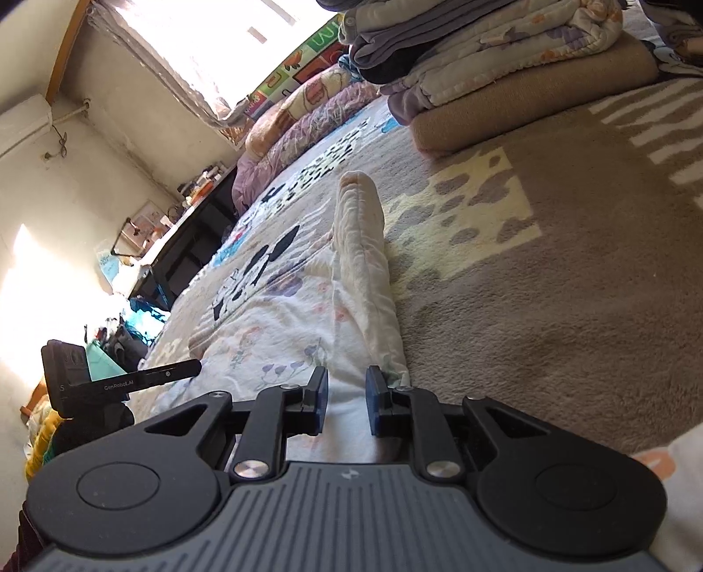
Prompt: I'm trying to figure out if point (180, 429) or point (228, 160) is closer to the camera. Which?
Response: point (180, 429)

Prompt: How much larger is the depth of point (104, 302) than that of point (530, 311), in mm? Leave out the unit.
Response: 1084

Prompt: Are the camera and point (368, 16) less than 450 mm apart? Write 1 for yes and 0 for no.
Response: 1

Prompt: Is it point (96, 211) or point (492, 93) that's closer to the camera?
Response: point (492, 93)

